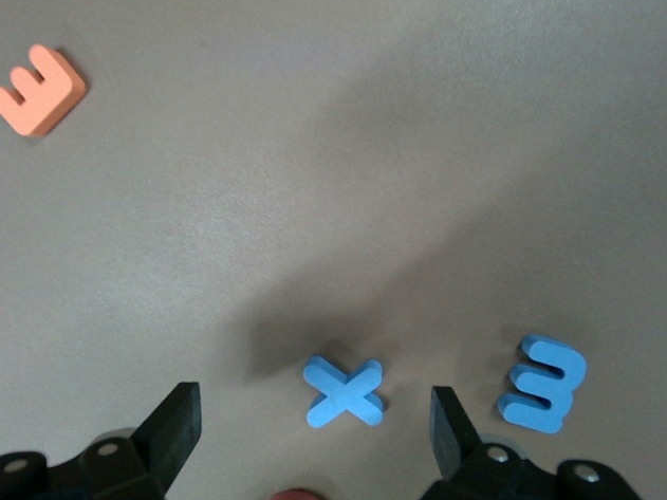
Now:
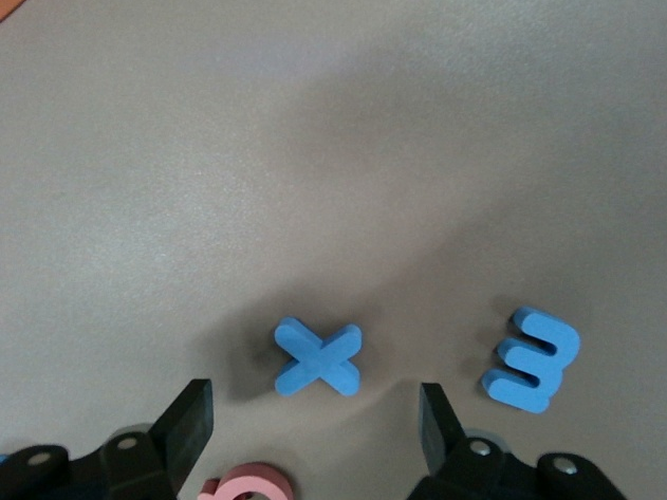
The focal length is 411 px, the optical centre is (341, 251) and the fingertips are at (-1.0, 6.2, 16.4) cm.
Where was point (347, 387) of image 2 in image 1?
[372, 417]
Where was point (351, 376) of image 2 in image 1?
[375, 407]
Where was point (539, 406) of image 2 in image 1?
[553, 426]
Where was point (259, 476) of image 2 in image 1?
out of view
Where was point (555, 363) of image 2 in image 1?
[564, 385]
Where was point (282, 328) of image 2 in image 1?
[310, 367]
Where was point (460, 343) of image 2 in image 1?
[474, 370]
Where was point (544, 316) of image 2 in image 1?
[551, 343]
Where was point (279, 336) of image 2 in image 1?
[307, 374]
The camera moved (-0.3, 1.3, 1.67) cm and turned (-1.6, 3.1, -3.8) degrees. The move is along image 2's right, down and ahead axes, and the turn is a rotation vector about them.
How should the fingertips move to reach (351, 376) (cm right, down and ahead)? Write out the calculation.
In image 1: (375, 407)
Lens distortion: small
Corrected for the turn = (375, 407) rotated by (1.6, -3.1, 3.8) degrees = (343, 395)
Shift in y = 395 - 376 = 19 px
Pixels from centre = 395 - 251 = 144 px
Depth = (focal length * move down - pixels from centre * move ahead) / shift = (411 * 1.3 - 144 * 1.67) / 19 = (534.3 - 240.48) / 19 = 293.82 / 19 = 15.5 cm
Right of the camera = (x - centre x) * depth / focal length = (351 - 341) * 15.5 / 411 = 0.4 cm
Down from the camera = (y - centre y) * depth / focal length = (376 - 251) * 15.5 / 411 = 4.7 cm
From the fingertips = (right, down, depth) - fingertips = (0.4, 4.7, 15.5) - (-1.0, 6.2, 16.4) = (1.4, -1.5, -0.9) cm
Would the fingertips close on that exact spot? maybe
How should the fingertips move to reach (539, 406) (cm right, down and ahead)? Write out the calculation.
In image 1: (553, 426)
Lens distortion: small
Corrected for the turn = (553, 426) rotated by (1.6, -3.1, 3.8) degrees = (512, 421)
Shift in x = 512 - 539 = -27 px
Pixels from centre = 512 - 341 = 171 px
Depth = (focal length * move right - pixels from centre * move ahead) / shift = (411 * (-0.3) - 171 * 1.67) / (-27) = (-123.3 - 285.57) / (-27) = -408.87 / (-27) = 15.1 cm
Right of the camera = (x - centre x) * depth / focal length = (539 - 341) * 15.1 / 411 = 7.3 cm
Down from the camera = (y - centre y) * depth / focal length = (406 - 251) * 15.1 / 411 = 5.7 cm
From the fingertips = (right, down, depth) - fingertips = (7.3, 5.7, 15.1) - (-1.0, 6.2, 16.4) = (8.3, -0.5, -1.3) cm
Would the fingertips close on that exact spot? no
